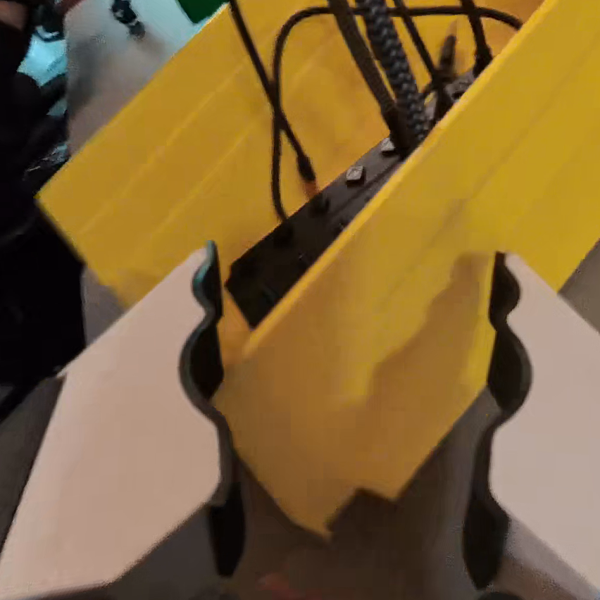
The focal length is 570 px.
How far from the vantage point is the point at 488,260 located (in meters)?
0.164

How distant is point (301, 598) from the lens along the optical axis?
19.7 centimetres

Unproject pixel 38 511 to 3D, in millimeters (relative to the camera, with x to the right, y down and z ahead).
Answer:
(-31, 26, 73)

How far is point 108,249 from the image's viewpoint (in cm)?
28.7

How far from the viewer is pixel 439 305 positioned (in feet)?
0.523

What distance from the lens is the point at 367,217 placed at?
134 mm

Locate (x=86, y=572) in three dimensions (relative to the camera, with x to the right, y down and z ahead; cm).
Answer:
(-2.3, 3.0, 6.6)

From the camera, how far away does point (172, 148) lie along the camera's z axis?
0.287m

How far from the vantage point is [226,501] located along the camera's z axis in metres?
0.074

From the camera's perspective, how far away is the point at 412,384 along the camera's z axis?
16.7 centimetres

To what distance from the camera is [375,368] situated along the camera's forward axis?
0.510 feet
